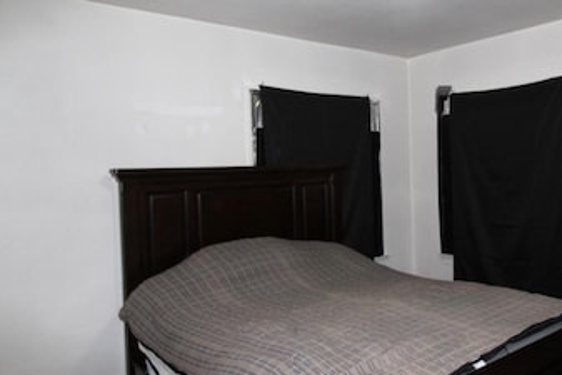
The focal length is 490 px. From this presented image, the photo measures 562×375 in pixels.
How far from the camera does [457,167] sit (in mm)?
3702

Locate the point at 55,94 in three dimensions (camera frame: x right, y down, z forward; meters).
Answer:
(-1.15, -0.49, 2.81)

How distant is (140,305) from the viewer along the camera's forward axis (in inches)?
104

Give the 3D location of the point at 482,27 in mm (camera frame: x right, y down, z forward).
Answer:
(1416, -1118, 3224)

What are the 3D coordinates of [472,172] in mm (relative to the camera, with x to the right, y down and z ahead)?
(1491, -114, 3592)

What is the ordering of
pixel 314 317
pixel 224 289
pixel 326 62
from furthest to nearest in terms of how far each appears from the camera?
pixel 326 62 > pixel 224 289 > pixel 314 317

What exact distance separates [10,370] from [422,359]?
2.16m

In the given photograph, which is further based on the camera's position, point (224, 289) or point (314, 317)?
point (224, 289)

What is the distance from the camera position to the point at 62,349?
2844 millimetres

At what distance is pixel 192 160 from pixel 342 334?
176 cm

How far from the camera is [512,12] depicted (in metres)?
2.89

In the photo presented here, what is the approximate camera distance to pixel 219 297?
8.04 ft

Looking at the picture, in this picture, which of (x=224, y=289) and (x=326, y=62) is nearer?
(x=224, y=289)

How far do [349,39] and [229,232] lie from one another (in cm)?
167

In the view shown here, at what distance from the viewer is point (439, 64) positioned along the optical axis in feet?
12.8

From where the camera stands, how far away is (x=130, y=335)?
2.89 m

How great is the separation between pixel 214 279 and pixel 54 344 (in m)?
0.95

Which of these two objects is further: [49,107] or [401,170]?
[401,170]

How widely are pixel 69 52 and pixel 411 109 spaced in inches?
104

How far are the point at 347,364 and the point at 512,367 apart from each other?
1.77ft

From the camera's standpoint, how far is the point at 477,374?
1487mm

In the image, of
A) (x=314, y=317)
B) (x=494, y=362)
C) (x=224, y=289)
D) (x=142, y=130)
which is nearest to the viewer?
(x=494, y=362)

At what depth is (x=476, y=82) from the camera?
3.61 m
